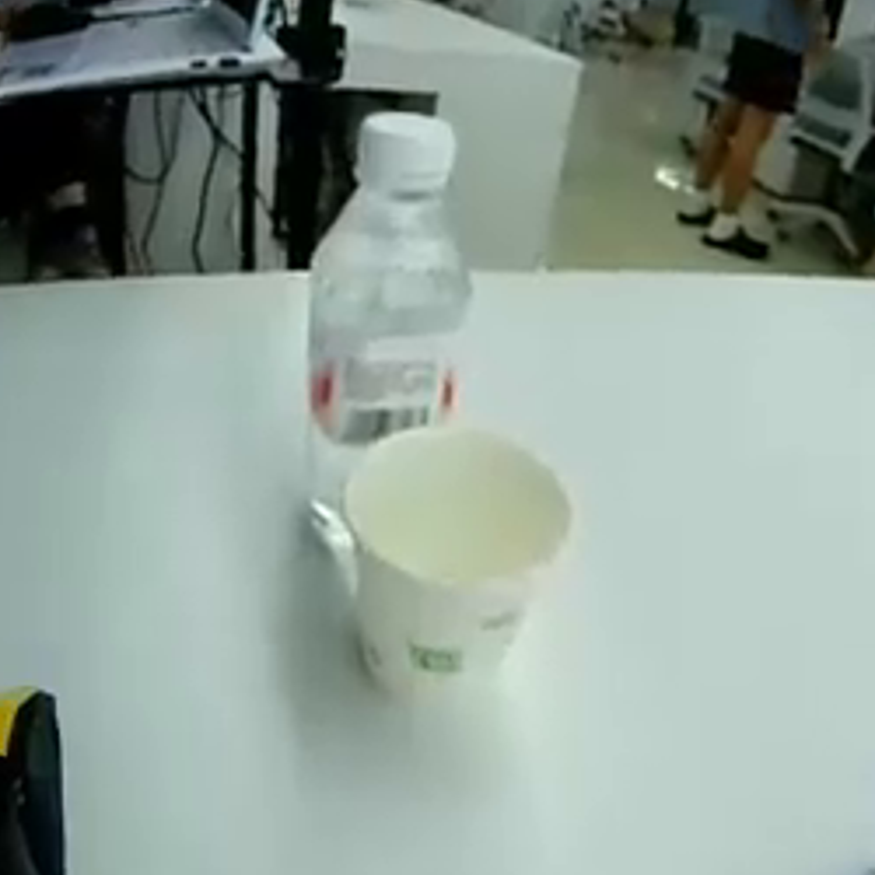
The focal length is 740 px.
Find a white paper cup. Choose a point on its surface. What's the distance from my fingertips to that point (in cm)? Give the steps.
Where the fingertips would meet: at (529, 679), depth ≈ 12.8 cm
White paper cup: at (460, 519), depth ≈ 25.5 cm
Forward = object depth − fingertip depth = 25.5 − 12.8 = 12.7 cm
Right of the fingertips ≈ -1.4 cm
Down from the fingertips ≈ -0.6 cm
Distance = √(forward² + right² + down²) = √(12.7² + (-1.4)² + (-0.6)²) = 12.8 cm
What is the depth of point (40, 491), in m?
0.31
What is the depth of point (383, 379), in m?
0.26
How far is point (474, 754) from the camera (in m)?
0.24
